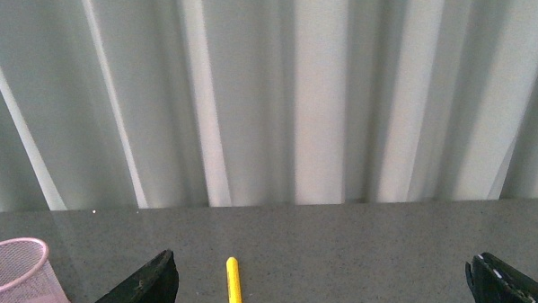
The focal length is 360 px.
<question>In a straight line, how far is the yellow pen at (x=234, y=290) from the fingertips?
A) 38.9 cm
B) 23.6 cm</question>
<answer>A)</answer>
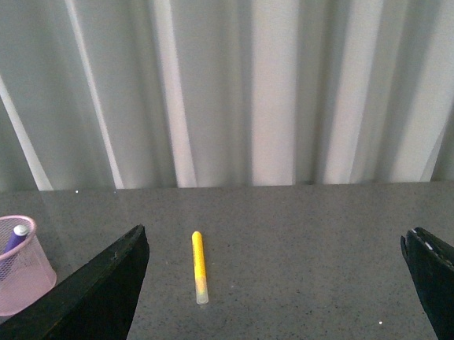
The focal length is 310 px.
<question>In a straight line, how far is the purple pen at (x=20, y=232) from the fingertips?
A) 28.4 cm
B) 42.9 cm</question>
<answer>B)</answer>
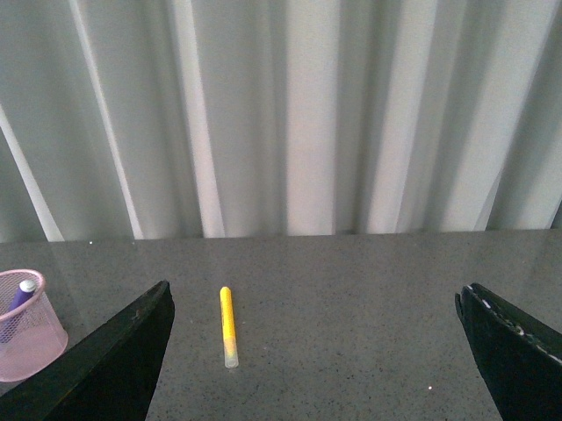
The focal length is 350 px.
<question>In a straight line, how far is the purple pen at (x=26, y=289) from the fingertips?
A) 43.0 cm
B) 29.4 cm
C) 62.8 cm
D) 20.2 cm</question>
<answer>A)</answer>
